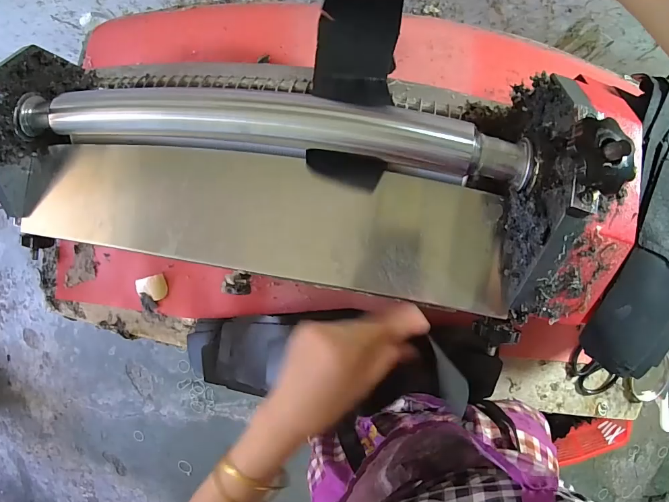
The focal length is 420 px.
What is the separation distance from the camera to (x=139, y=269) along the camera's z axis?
0.549 meters

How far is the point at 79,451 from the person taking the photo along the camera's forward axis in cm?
131.6

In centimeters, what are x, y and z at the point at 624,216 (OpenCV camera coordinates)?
(20.8, -3.1, 24.3)

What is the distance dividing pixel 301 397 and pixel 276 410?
0.024m

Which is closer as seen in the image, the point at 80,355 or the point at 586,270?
the point at 586,270

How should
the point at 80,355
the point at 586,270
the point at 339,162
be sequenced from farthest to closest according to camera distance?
the point at 80,355
the point at 339,162
the point at 586,270

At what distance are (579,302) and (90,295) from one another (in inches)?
25.14

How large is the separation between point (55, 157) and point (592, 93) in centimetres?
53.1

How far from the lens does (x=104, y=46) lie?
1.756 ft

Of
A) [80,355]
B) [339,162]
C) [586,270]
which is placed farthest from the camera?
[80,355]

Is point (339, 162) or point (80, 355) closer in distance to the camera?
point (339, 162)

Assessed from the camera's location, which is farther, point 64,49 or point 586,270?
point 64,49

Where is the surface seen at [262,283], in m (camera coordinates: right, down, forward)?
(-0.094, 0.042, 0.538)

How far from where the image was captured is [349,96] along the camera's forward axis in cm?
36.1

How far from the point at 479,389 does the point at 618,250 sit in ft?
1.038

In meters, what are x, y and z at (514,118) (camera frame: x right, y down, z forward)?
(0.165, -0.125, 0.343)

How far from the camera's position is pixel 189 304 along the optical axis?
54.4cm

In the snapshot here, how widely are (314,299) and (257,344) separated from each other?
9.3 cm

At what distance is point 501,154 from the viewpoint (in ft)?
0.939

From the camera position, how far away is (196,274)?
0.540 m

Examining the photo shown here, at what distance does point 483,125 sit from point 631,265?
180 millimetres

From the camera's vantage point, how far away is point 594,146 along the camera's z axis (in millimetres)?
202

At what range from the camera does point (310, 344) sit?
289 mm
